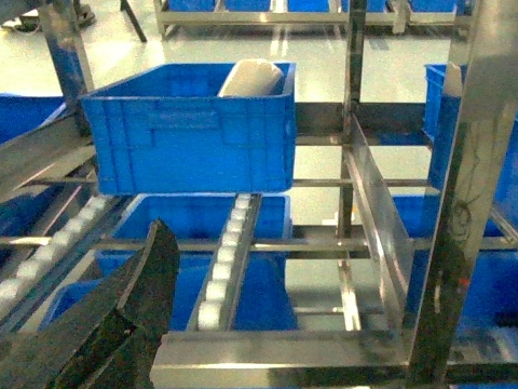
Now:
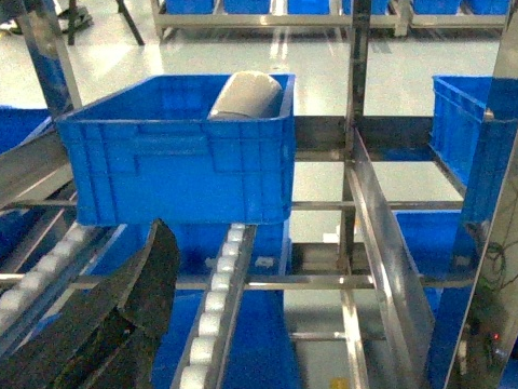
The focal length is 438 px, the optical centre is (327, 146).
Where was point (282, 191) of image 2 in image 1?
[284, 164]
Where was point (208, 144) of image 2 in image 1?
[218, 119]
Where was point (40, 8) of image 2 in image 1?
out of view
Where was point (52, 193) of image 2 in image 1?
[69, 172]
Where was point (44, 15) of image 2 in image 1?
[63, 7]
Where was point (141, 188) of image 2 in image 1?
[157, 160]
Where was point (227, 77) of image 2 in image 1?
[232, 65]
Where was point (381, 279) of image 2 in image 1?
[374, 241]
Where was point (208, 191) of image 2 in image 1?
[218, 163]
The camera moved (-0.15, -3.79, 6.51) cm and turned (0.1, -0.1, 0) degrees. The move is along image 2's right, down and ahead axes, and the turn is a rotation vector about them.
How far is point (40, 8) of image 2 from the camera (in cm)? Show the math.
Match in image 1: out of view, so can't triangulate
Estimated depth ≈ 87.7 cm
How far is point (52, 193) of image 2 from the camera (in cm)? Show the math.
Match in image 1: (69, 172)
Lens distortion: small
Corrected for the turn = (69, 172) rotated by (-0.1, 0.1, 0) degrees = (70, 173)
Parallax in y = 173 - 193 = -20 px
Pixels from centre = 173 - 146 = 27 px
Depth = (focal length × move down - pixels from centre × move ahead) / parallax = (438 × (-3.79) - 27 × 6.51) / (-20) = (-1660.02 - 175.77) / (-20) = -1835.79 / (-20) = 91.8 cm
